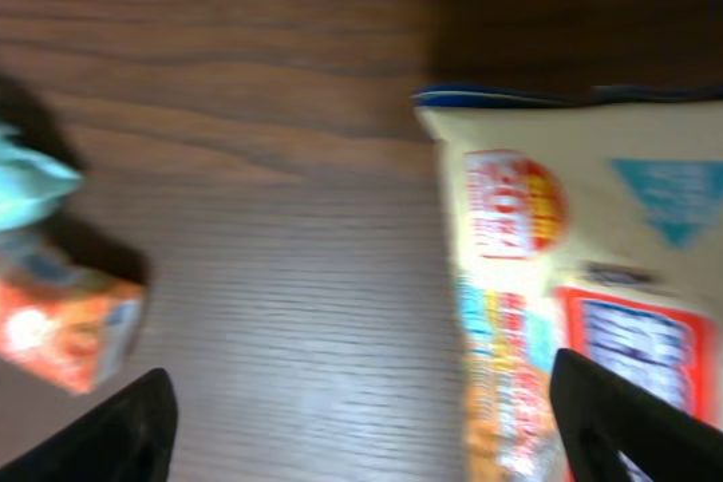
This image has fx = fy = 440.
Prompt: Say the depth of the packet @ column 47, row 312. Report lengths in meters.
Response: 0.187m.

Prompt: Sideways move to line up with the packet @ column 47, row 312, please. Report lengths in meters.
Response: Left: 0.133m.

